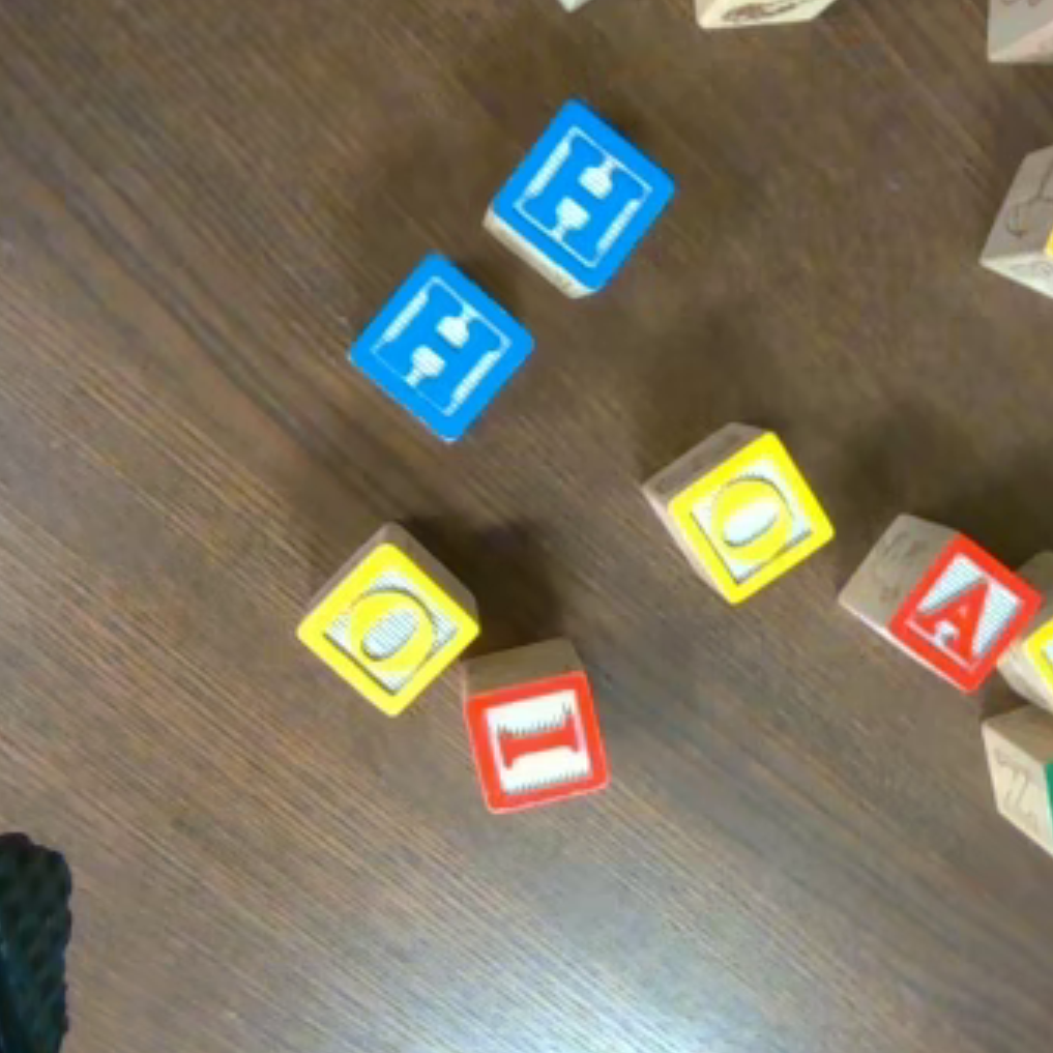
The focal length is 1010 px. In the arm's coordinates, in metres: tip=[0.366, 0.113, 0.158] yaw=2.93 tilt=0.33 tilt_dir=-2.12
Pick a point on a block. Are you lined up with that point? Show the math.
Block: at (392, 619)
Where the gripper would land: (484, 568)
Gap right in the picture ≈ -0.022 m
Gap up in the picture ≈ -0.006 m
Picture right, in the arm's axes = (cos(yaw), sin(yaw)) = (cos(2.93), sin(2.93)) = (-0.978, 0.210)
Picture up, in the arm's axes = (-sin(yaw), cos(yaw)) = (-0.210, -0.978)
Move = gap right × picture right + gap up × picture up = -0.022 × (-0.978, 0.210) + (-0.006) × (-0.210, -0.978) = (0.023, 0.001) m
Goal = tip + move = (0.366, 0.113) + (0.023, 0.001) = (0.389, 0.114) m
Distance to move = √(0.023² + 0.001²) = 0.023 m
Lined up (within 0.02 m)? 0.023 ≥ 0.02, so no
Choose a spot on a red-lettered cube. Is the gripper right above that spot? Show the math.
Red-lettered cube: at (930, 591)
Where the gripper would land: (484, 568)
Gap right in the picture ≈ 0.106 m
Gap up in the picture ≈ -0.002 m
Picture right, in the arm's axes = (cos(yaw), sin(yaw)) = (cos(2.93), sin(2.93)) = (-0.978, 0.210)
Picture up, in the arm's axes = (-sin(yaw), cos(yaw)) = (-0.210, -0.978)
Move = gap right × picture right + gap up × picture up = 0.106 × (-0.978, 0.210) + (-0.002) × (-0.210, -0.978) = (-0.103, 0.024) m
Goal = tip + move = (0.366, 0.113) + (-0.103, 0.024) = (0.263, 0.137) m
Distance to move = √((-0.103)² + 0.024²) = 0.106 m
Lined up (within 0.02 m)? 0.106 ≥ 0.02, so no
